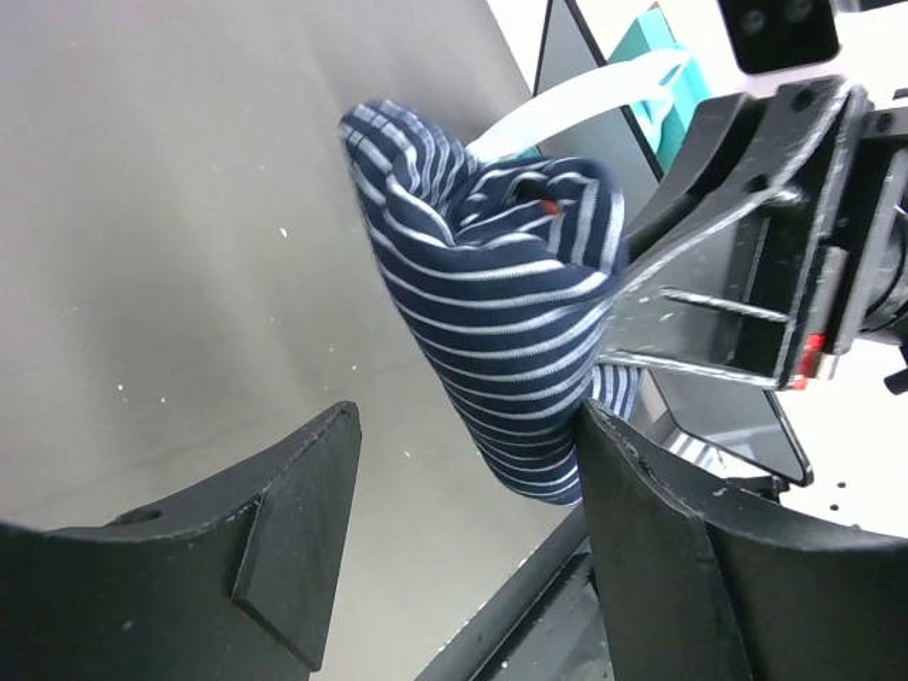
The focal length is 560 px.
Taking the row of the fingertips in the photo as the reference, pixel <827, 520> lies below it.
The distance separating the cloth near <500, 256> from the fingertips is 5 cm.
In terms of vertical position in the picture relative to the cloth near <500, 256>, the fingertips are further down.
